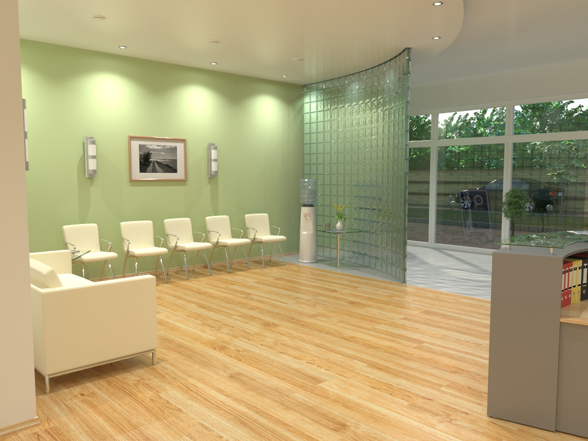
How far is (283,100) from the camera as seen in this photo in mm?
9763

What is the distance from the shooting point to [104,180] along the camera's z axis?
24.7 feet

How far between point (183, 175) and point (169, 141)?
1.96 ft

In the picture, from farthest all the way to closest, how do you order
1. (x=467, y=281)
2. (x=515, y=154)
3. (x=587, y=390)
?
(x=515, y=154) > (x=467, y=281) > (x=587, y=390)

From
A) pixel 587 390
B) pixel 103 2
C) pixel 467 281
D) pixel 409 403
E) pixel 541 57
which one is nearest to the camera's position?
pixel 587 390

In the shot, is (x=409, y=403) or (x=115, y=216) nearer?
(x=409, y=403)

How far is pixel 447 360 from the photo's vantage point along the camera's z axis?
4.30 metres

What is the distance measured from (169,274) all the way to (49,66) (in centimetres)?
346

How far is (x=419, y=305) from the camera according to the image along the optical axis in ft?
20.2

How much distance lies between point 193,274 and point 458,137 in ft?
20.2

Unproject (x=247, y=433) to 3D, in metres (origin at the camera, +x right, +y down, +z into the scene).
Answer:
(-0.28, 1.29, 3.09)

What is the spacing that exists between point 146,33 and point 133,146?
6.37ft

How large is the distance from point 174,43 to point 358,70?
321cm

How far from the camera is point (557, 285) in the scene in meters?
3.02

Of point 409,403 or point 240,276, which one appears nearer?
point 409,403

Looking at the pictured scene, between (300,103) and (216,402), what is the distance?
294 inches

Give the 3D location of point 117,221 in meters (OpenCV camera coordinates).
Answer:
(-2.67, 0.02, 7.69)

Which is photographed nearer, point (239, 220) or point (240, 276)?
point (240, 276)

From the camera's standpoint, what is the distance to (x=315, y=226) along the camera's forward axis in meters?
9.25

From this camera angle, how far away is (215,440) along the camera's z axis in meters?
3.01

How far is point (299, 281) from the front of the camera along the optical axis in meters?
7.60

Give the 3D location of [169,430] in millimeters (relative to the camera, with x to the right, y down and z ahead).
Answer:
(-762, 1287, 3123)

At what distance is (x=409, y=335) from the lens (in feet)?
16.4
